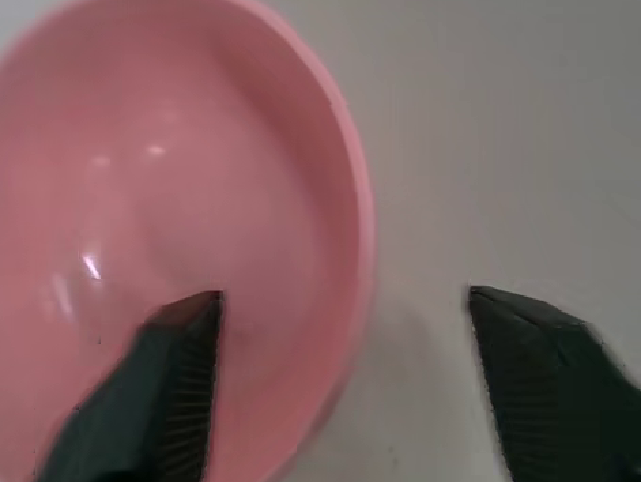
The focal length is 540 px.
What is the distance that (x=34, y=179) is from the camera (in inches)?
6.76

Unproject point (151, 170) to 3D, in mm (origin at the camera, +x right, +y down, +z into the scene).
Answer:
(-55, -23, 173)

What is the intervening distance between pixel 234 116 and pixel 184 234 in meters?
0.040

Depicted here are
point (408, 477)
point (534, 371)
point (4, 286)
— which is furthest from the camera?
point (4, 286)

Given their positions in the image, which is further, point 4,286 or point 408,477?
point 4,286

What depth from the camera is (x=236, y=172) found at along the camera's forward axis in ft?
0.539

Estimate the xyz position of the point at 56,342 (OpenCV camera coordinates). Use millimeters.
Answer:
(-87, 33, 171)

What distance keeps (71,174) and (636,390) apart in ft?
0.547

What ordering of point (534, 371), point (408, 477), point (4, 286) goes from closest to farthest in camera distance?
point (534, 371)
point (408, 477)
point (4, 286)

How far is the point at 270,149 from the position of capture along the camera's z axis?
16.0cm

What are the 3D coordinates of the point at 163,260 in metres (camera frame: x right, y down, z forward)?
(-0.051, 0.006, 0.172)

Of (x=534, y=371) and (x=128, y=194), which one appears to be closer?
(x=534, y=371)

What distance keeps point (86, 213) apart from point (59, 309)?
34 millimetres

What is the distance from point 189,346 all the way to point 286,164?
0.091 meters

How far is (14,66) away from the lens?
0.151 metres

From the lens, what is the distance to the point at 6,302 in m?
0.170

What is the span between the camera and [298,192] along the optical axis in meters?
0.156

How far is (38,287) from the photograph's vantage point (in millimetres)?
174

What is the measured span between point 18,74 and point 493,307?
0.477 feet

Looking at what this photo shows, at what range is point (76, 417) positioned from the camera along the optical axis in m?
0.062

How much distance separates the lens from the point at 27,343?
0.168m

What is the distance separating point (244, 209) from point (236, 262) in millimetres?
16
